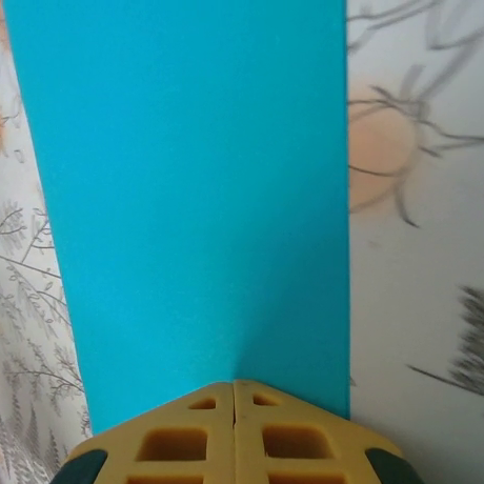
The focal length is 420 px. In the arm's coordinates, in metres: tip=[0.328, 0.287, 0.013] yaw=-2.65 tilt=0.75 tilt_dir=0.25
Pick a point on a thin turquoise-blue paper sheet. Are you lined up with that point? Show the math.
Thin turquoise-blue paper sheet: pixel (186, 118)
Where the gripper would land, going straight down: (236, 402)
Offset right in the image ≈ -0.011 m
Offset up in the image ≈ 0.062 m
Image right, in the arm's axes = (cos(yaw), sin(yaw)) = (cos(-2.65), sin(-2.65)) = (-0.882, -0.472)
Image up, in the arm's axes = (-sin(yaw), cos(yaw)) = (0.472, -0.882)
Move = offset right · image right + offset up · image up = -0.011 · (-0.882, -0.472) + 0.062 · (0.472, -0.882) = (0.039, -0.049) m
Goal = tip + move = (0.328, 0.287) + (0.039, -0.049) = (0.367, 0.238) m
Distance to move = √(0.039² + (-0.049)²) = 0.063 m
Lined up (within 0.02 m)? 0.063 ≥ 0.02, so no
